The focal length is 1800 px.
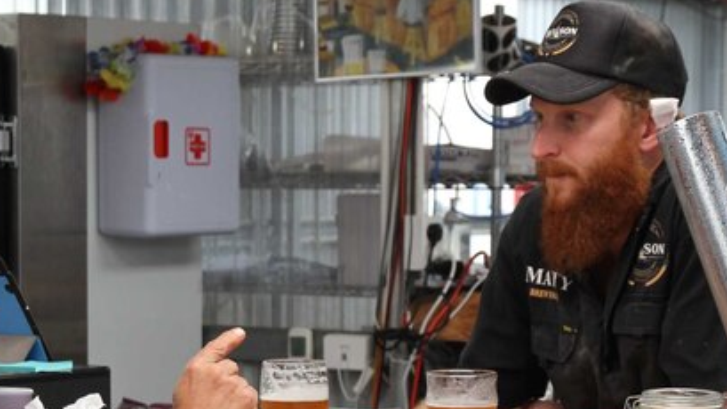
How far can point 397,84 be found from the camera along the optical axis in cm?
635

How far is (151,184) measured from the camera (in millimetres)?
6284

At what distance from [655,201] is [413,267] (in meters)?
3.15

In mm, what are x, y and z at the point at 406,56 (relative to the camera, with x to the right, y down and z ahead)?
(138, -482, 5854)

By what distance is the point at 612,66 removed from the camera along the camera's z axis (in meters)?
3.18

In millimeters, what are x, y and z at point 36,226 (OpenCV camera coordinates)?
(-1119, 76, 6161)

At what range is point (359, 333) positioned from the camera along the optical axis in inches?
252

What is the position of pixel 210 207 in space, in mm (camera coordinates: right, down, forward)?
(-550, 10, 6483)

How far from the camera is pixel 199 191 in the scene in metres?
6.44

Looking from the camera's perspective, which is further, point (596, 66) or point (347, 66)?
point (347, 66)

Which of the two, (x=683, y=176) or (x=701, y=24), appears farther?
(x=701, y=24)

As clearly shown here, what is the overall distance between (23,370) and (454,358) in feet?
7.55

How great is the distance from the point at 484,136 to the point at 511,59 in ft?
2.10

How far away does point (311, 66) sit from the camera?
6.62m

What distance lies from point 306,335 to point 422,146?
0.81 m

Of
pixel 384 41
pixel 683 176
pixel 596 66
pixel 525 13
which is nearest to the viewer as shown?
pixel 683 176

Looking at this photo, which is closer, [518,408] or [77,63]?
[518,408]

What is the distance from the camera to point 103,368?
136 inches

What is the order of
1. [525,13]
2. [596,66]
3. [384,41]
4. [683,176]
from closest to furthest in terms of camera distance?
[683,176], [596,66], [384,41], [525,13]

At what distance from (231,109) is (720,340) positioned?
3.85m

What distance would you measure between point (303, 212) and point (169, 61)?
80 cm

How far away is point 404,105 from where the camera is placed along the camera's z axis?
629 cm

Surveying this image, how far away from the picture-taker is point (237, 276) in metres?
6.87
